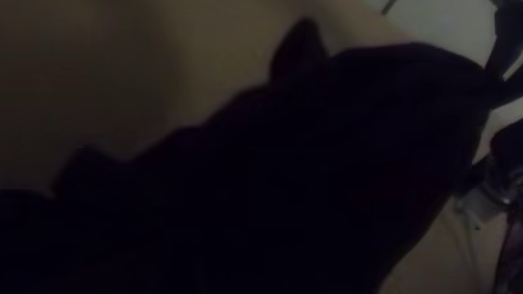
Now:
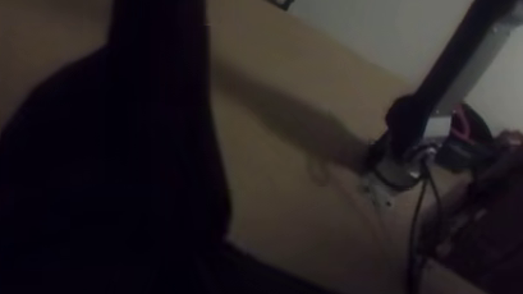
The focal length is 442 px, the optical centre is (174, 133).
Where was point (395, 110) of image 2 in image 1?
[506, 134]
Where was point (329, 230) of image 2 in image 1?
[427, 248]
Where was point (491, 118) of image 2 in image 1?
out of view
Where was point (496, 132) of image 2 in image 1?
out of view
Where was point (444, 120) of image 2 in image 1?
out of view
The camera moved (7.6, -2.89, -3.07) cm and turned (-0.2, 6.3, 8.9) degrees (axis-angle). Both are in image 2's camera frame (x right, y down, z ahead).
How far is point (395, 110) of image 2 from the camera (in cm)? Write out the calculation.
In image 1: (506, 134)
Lens distortion: too large to triangulate
Estimated depth ≈ 52.2 cm
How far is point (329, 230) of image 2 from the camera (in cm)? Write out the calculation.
In image 1: (427, 248)
Lens distortion: too large to triangulate
Estimated depth ≈ 51.8 cm
